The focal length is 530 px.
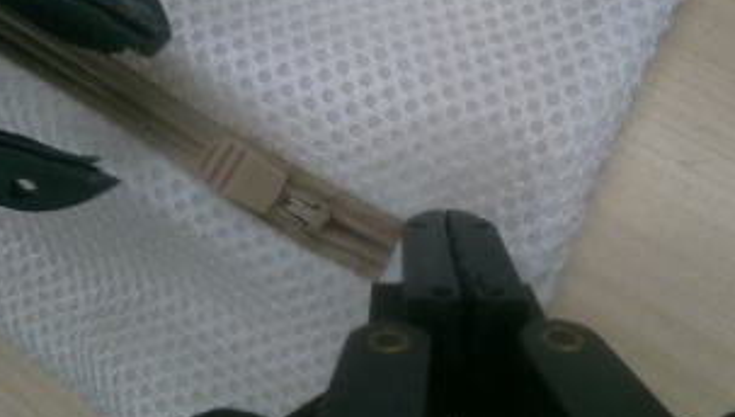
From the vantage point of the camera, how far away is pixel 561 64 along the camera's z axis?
10.8cm

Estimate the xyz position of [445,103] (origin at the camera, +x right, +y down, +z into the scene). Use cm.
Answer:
(1.7, -2.3, 11.3)

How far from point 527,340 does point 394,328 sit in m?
0.017

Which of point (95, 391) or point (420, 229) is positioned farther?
point (95, 391)

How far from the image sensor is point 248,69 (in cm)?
12.3

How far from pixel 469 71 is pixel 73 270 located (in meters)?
0.104

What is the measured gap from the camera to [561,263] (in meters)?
0.103

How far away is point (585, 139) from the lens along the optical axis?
10.5 centimetres

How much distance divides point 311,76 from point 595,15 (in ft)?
0.203

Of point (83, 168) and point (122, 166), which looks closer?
point (83, 168)

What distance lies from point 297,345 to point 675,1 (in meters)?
0.102

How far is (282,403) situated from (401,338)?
4.7 centimetres

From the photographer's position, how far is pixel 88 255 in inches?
5.10

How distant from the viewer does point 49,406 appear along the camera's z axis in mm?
132

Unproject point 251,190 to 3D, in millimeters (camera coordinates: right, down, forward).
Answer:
(-26, -4, 122)

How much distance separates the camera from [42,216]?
131 millimetres

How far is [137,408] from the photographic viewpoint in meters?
0.109

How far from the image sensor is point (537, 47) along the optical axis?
110 millimetres

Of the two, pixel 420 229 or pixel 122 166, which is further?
pixel 122 166

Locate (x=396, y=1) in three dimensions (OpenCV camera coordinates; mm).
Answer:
(7, -47, 119)

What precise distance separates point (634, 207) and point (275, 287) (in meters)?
0.077
